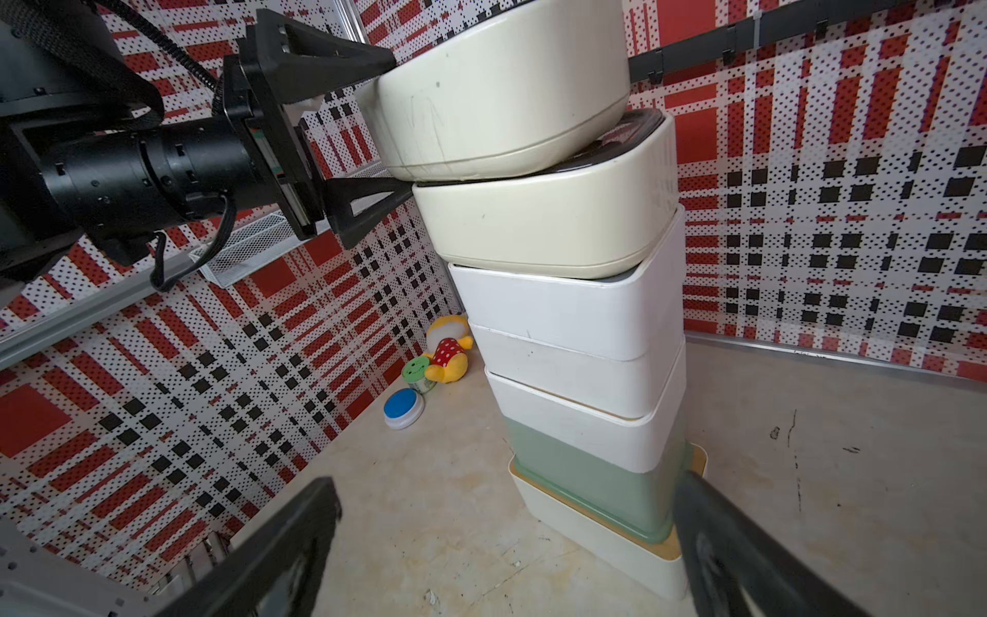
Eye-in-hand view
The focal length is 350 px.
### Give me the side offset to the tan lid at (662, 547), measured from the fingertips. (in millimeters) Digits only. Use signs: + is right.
+159

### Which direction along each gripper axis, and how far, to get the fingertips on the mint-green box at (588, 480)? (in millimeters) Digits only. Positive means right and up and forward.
(+92, -222, +180)

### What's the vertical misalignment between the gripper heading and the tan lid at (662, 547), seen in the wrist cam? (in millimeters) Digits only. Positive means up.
-260

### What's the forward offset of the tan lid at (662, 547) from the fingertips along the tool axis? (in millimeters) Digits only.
140

